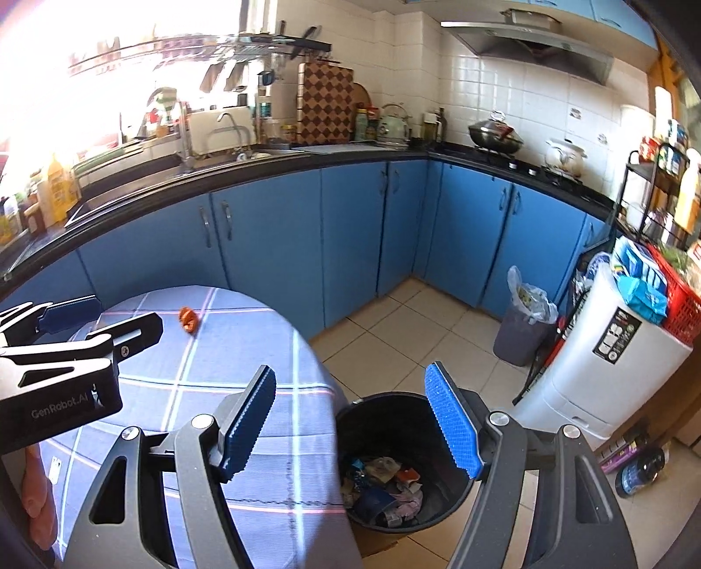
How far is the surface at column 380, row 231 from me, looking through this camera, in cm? The surface at column 380, row 231 sits about 117.2 centimeters away.
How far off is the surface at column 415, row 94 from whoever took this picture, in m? The surface at column 415, row 94 sits about 1.265 meters away.
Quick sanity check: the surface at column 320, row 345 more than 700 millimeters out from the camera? yes
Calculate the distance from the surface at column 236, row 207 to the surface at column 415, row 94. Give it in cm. Looks like 137.1 centimeters.
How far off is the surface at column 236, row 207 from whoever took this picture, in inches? Estimated at 25.3 inches.
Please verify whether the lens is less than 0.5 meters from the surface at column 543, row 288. no
